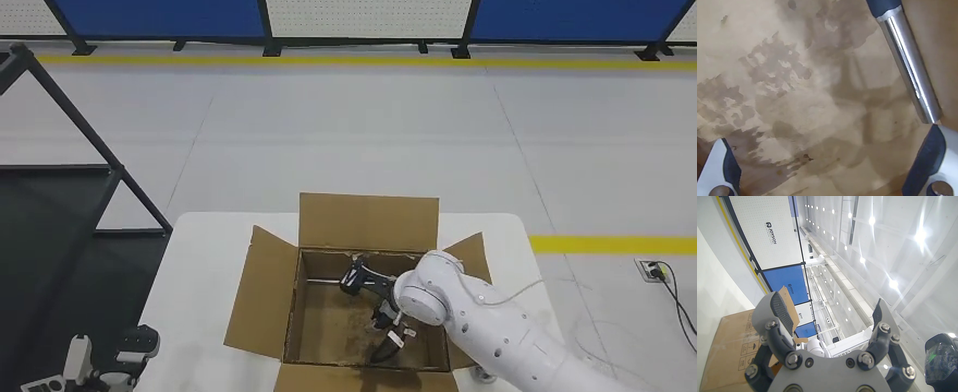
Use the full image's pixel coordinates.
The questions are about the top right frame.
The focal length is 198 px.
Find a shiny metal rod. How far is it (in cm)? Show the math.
Location: (901, 46)
Endpoints: (873, 16), (901, 3)
Size in the image = √((901 - 873)² + (16 - 3)²) = 31 px
Actual size ≈ 2.1 cm
Depth = focal length × actual size / size in the image = 198 × 2.1 / 31 = 13.4 cm
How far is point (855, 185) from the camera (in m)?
0.202
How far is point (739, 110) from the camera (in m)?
0.167
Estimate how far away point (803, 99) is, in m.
0.165
